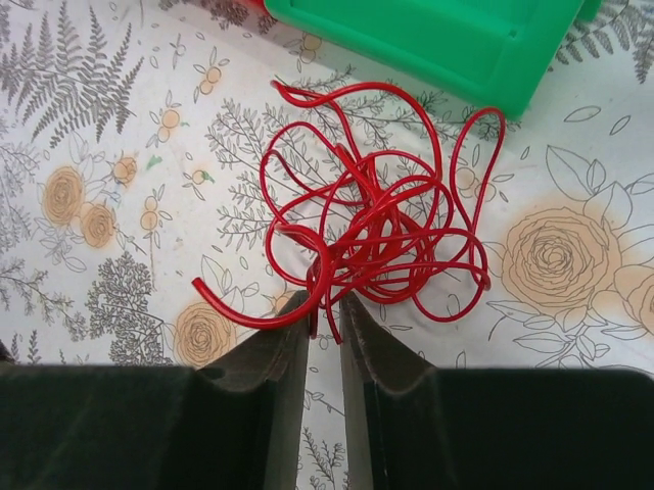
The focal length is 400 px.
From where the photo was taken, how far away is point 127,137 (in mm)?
246

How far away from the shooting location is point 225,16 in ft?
0.74

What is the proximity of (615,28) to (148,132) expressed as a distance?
0.23 m

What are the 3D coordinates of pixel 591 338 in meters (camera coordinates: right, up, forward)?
(0.099, -0.033, 0.148)

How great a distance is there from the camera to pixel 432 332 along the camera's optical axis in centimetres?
17.0

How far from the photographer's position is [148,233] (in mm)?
233

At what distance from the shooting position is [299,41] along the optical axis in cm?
20.5

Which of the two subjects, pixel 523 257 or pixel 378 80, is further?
pixel 378 80

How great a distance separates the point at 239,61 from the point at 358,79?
71 mm

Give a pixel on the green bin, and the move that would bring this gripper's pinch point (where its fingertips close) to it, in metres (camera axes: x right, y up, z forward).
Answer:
[449, 40], offset (0.043, 0.091, -0.012)

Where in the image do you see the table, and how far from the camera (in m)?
[101, 124], 0.255 m

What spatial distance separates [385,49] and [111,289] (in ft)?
0.67

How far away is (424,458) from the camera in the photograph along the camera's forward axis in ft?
0.12

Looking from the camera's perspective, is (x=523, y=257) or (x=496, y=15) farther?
(x=523, y=257)

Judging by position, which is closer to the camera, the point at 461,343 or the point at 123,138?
the point at 461,343

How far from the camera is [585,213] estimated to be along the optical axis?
152 millimetres

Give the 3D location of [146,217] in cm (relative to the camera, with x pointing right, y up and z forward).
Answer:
(-10.6, 1.9, 23.5)

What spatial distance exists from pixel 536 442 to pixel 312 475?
0.18 m

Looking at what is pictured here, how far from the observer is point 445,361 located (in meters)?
0.17
